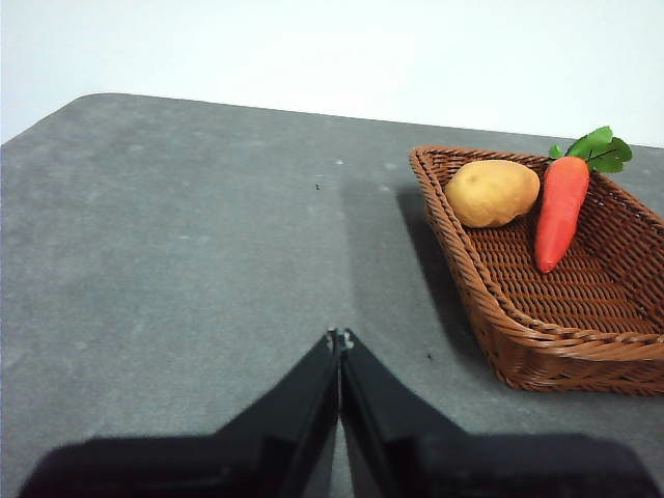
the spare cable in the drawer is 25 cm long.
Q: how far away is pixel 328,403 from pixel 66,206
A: The distance of pixel 66,206 from pixel 328,403 is about 37.3 cm.
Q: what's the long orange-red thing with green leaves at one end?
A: it looks like a carrot, probably a toy one.
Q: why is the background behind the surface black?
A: it's not black, it's white.
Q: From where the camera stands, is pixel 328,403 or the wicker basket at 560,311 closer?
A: In this photo, of pixel 328,403 and the wicker basket at 560,311, the one closer to the camera is pixel 328,403.
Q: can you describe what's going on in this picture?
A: a brown woven basket sits on the right side of a gray surface, with a carrot-like item and a lumpy yellowish item inside. the rest of the surface is mostly empty, and dark gripper fingers show at the bottom of the view.
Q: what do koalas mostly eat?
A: koalas mostly eat eucalyptus leaves.
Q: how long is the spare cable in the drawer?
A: 25 cm
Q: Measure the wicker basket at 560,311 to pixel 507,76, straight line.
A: Measured in 3D, the distance from the wicker basket at 560,311 to pixel 507,76 is 49.5 cm.
